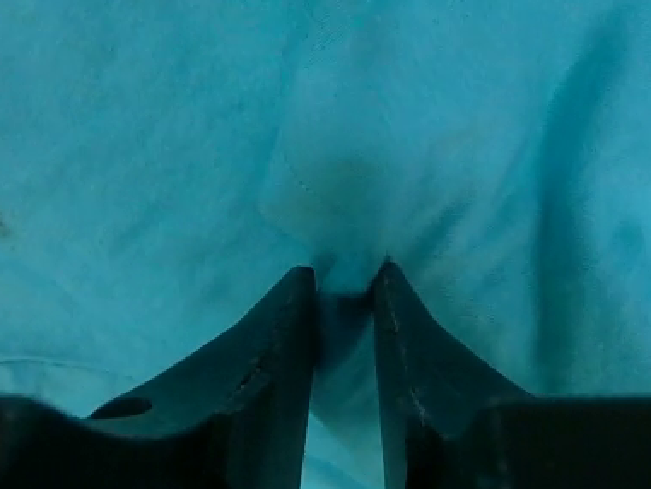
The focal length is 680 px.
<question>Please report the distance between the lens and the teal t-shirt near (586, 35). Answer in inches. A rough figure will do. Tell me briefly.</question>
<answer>From the lens, the teal t-shirt near (586, 35) is about 5in away.</answer>
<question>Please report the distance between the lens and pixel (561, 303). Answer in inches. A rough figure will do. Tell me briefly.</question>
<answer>From the lens, pixel (561, 303) is about 6in away.</answer>
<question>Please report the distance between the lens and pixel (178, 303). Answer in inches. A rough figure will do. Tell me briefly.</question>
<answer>From the lens, pixel (178, 303) is about 7in away.</answer>
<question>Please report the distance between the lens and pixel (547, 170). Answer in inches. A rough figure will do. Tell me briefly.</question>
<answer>From the lens, pixel (547, 170) is about 6in away.</answer>
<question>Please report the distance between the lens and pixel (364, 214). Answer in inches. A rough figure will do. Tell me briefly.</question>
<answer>From the lens, pixel (364, 214) is about 6in away.</answer>
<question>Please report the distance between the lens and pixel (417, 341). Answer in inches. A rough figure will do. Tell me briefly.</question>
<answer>From the lens, pixel (417, 341) is about 4in away.</answer>
